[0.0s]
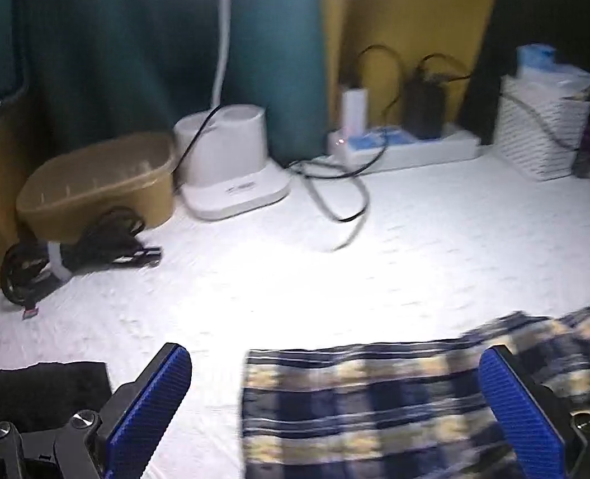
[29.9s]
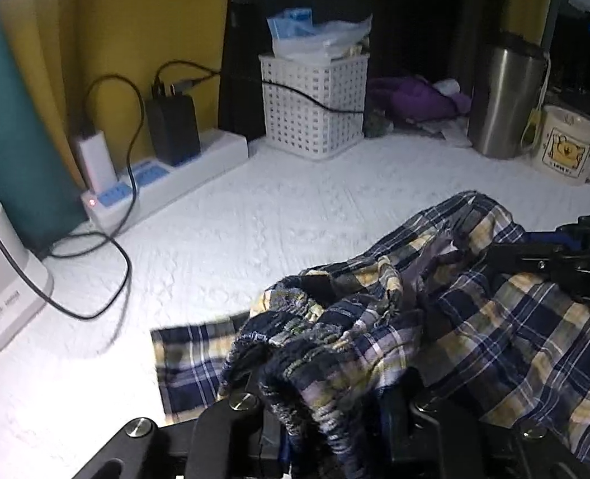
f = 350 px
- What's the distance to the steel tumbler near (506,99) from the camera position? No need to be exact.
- approx. 333mm
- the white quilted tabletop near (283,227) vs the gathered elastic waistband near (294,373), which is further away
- the white quilted tabletop
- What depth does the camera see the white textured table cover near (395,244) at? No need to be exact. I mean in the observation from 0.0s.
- approx. 273mm
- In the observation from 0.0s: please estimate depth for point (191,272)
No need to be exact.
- approx. 253mm
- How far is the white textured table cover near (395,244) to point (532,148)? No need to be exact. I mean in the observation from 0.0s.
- approx. 248mm
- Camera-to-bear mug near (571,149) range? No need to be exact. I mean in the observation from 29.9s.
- approx. 319mm
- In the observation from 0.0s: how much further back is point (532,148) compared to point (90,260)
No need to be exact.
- approx. 89mm
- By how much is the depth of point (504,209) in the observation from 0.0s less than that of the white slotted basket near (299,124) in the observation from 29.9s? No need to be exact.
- 64mm
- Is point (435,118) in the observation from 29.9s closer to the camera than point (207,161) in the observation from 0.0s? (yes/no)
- no
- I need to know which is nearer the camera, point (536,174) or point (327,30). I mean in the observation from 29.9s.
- point (327,30)
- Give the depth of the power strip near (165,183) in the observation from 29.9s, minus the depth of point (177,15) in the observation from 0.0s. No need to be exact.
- 66mm
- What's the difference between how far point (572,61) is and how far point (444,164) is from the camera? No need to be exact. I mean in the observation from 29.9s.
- approx. 629mm
